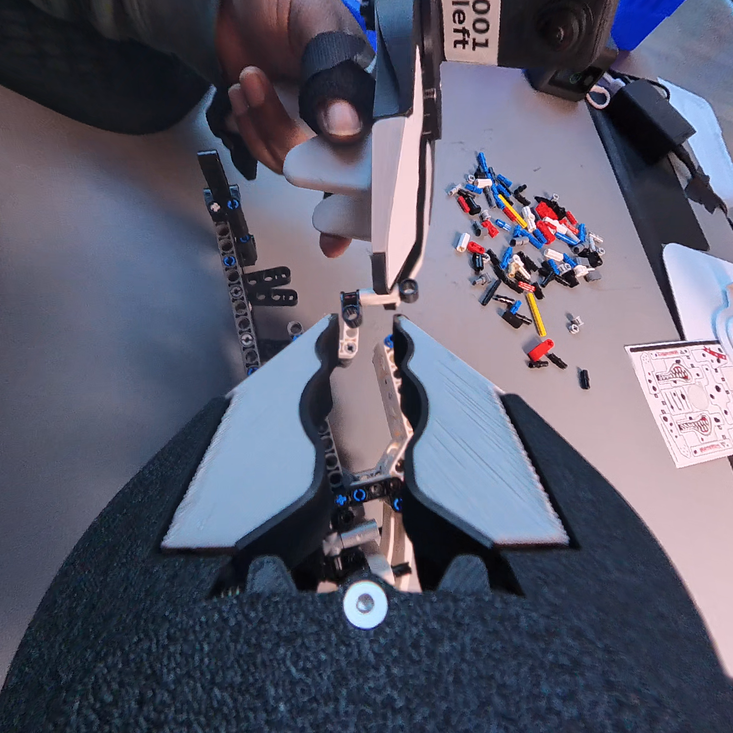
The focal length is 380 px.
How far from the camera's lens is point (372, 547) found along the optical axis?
17.1 cm

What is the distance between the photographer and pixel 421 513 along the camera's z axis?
0.072 m

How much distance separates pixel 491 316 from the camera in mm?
308

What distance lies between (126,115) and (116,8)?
61mm

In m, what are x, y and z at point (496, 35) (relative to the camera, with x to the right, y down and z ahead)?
(0.067, -0.168, 0.191)

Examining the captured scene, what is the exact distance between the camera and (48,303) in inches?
8.40

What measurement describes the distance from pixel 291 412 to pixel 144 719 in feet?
0.180

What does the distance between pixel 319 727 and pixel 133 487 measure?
5.2 cm

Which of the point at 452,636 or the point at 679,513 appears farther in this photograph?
the point at 679,513

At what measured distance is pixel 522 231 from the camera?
34.8cm

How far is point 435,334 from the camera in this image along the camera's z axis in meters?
0.286

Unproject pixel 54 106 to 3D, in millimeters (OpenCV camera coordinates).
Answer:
(-204, -171, 250)

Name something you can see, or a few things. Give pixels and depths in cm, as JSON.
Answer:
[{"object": "sticker sheet", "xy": [689, 401], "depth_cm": 33.8}]

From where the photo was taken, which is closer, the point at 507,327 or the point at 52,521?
the point at 52,521

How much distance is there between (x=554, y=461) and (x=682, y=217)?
1.776 ft

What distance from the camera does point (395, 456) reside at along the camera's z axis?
0.594 feet

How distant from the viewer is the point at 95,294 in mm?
223

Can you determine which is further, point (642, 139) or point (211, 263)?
point (642, 139)
